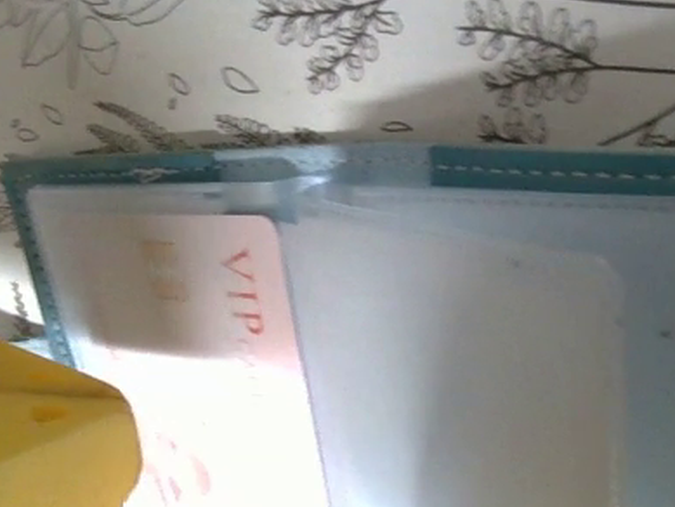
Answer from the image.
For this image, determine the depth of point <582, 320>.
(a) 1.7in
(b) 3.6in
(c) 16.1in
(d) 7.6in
(b) 3.6in

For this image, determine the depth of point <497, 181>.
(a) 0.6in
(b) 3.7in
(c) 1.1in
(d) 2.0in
(b) 3.7in

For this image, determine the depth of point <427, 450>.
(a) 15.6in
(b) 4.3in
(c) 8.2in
(b) 4.3in

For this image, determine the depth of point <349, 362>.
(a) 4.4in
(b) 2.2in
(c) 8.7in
(a) 4.4in

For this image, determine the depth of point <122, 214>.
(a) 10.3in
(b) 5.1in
(b) 5.1in

